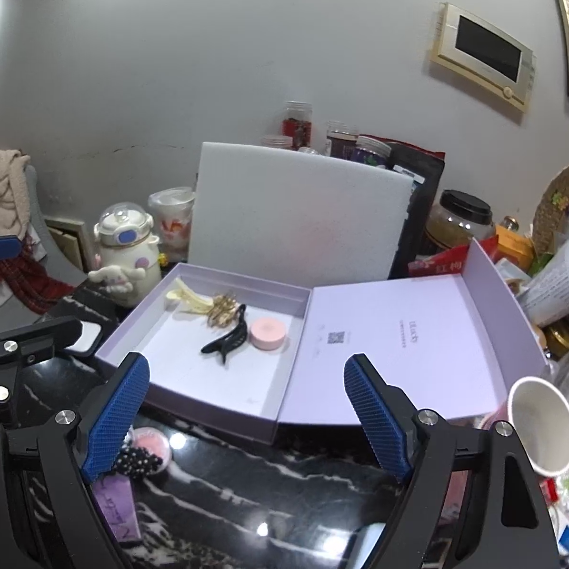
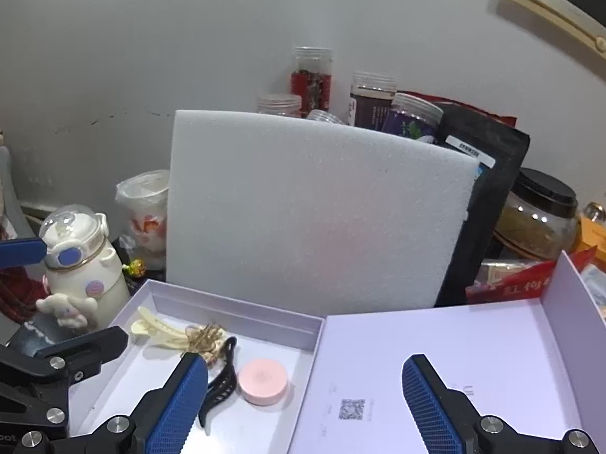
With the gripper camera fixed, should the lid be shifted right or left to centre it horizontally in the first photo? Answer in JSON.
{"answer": "right"}

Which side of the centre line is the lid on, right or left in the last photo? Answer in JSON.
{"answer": "right"}

